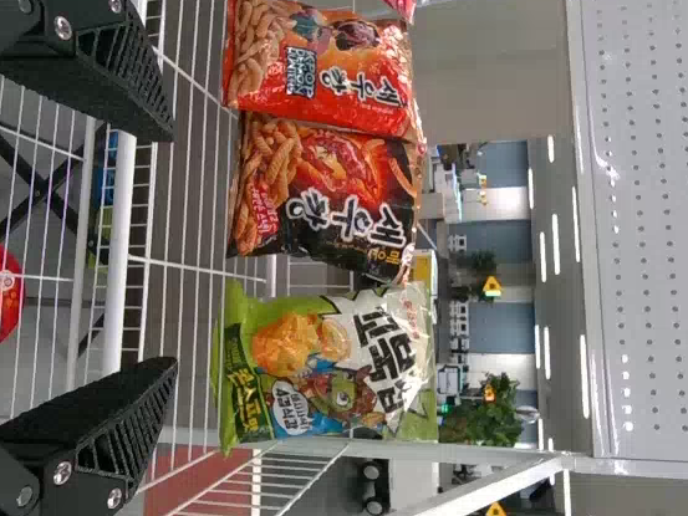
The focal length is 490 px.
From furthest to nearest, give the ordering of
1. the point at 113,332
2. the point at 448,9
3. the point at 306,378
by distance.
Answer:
the point at 448,9 → the point at 306,378 → the point at 113,332

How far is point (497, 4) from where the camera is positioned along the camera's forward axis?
1.574m

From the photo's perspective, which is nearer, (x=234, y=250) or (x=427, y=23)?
(x=234, y=250)

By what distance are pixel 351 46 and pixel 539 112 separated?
1.592 metres

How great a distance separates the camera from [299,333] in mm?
482

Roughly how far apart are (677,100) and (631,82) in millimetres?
48

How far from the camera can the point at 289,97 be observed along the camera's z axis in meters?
0.482

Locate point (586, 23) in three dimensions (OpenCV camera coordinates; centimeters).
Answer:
(26.6, -25.9, 51.8)

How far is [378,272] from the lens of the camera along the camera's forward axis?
531 mm

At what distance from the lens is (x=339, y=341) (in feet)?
1.604

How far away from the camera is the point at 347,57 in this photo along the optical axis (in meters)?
0.506

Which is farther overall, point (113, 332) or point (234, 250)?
point (234, 250)

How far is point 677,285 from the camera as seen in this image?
0.468m

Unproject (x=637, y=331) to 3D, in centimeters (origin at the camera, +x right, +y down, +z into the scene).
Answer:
(29.0, 7.3, 47.2)

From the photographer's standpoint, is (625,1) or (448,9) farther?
(448,9)

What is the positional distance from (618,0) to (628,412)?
43.5 centimetres

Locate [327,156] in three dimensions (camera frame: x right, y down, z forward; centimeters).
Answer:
(-1.6, -10.5, 50.1)

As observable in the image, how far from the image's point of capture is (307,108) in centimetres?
49.3

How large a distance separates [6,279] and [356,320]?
1.449 feet

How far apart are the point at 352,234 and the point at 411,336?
123 mm

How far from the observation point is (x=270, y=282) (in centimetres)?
57.9

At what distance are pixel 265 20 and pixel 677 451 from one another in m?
0.575

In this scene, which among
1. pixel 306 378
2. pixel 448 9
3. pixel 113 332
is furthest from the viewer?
pixel 448 9
